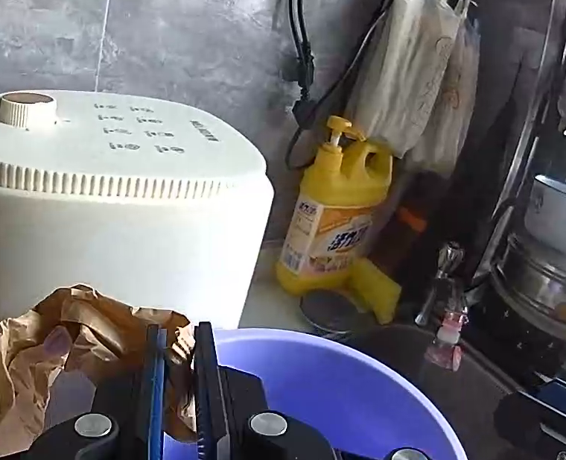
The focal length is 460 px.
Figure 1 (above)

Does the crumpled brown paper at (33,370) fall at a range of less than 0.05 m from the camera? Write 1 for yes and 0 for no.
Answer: 0
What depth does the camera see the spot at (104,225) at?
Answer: 0.203 m
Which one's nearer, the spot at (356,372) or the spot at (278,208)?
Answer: the spot at (356,372)
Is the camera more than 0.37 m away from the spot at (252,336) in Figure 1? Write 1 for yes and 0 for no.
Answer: 0
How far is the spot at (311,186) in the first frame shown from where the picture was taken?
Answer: 0.574 m
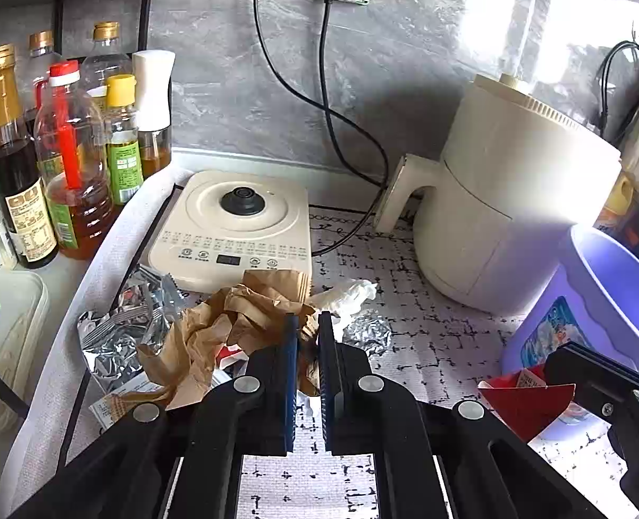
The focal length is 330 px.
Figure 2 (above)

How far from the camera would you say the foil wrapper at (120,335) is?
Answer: 0.201 m
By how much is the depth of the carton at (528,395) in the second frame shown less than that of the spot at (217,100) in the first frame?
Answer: 0.380 m
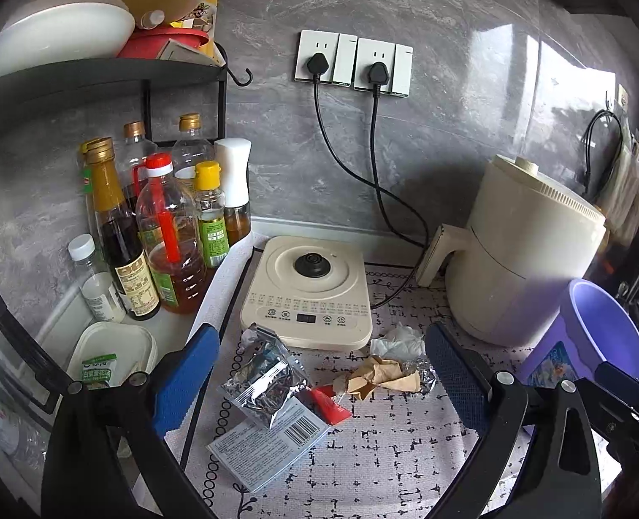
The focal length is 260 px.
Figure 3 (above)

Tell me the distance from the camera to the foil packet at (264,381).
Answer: 0.233 m
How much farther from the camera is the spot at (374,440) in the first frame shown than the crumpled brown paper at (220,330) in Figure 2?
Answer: 0.139 m
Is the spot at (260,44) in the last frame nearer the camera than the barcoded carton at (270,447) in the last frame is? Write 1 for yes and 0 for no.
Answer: 0
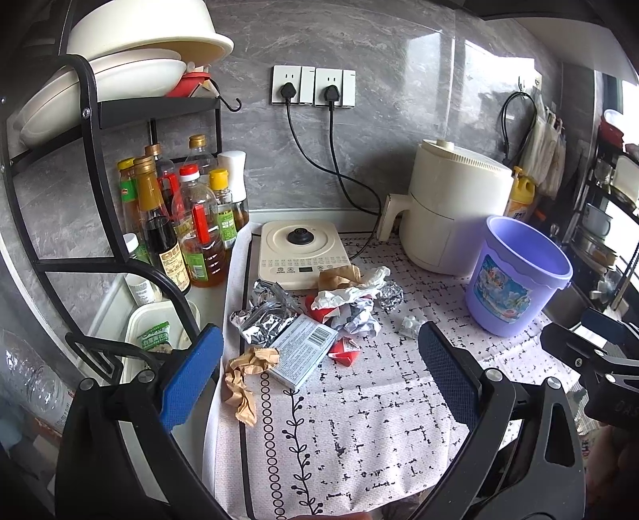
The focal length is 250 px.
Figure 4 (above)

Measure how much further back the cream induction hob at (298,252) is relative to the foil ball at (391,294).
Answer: 0.086 m
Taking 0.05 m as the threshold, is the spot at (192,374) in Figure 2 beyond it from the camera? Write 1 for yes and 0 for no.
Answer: 1
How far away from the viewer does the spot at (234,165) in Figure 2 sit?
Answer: 0.455 m
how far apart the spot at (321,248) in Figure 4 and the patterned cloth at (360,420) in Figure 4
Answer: 0.335 m
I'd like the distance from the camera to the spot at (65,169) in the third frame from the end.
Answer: 0.232 m
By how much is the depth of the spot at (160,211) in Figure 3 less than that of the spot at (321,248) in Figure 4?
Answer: 0.254 m
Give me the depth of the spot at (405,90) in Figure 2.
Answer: 0.405 m
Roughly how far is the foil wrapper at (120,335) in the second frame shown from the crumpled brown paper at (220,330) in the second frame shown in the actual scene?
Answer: 0.125 m
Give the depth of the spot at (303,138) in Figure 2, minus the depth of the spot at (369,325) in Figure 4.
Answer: 0.122 m
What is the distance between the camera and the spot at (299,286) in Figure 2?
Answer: 0.250 m
